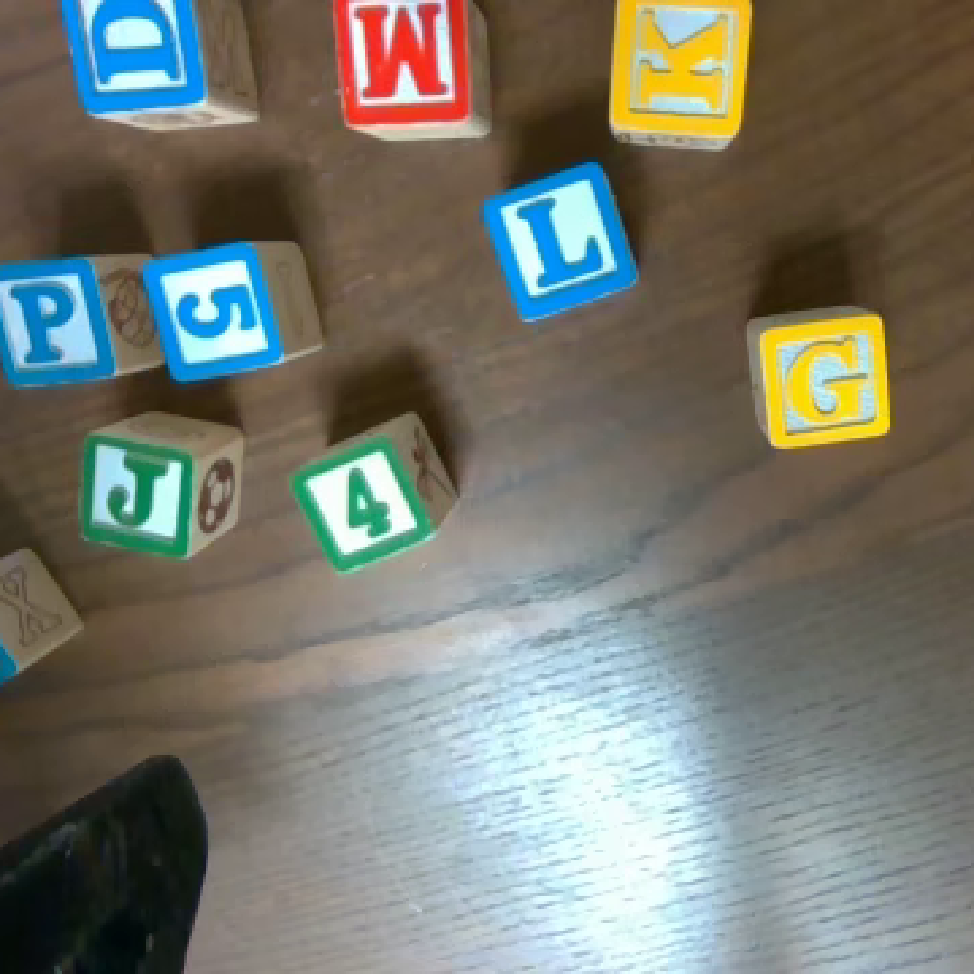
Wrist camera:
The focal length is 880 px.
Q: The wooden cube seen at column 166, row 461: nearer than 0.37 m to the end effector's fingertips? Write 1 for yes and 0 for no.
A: 1
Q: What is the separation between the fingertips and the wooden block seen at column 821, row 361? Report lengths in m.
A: 0.144 m.
